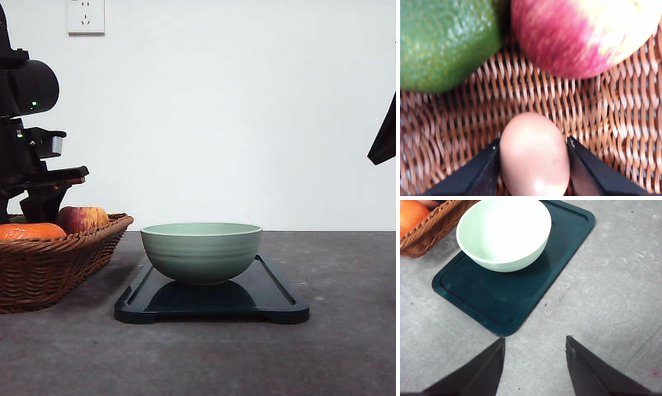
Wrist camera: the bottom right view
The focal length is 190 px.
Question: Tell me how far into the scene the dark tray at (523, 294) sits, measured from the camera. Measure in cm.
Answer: Its depth is about 27.7 cm.

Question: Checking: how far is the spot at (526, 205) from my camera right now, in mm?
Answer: Around 292 mm.

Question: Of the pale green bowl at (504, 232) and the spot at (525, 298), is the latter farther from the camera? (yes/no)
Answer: No

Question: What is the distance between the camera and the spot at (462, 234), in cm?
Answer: I'd estimate 27.1 cm.

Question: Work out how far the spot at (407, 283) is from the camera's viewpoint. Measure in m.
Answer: Around 0.308 m.

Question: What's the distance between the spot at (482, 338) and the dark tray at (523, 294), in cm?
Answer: About 8.4 cm apart.

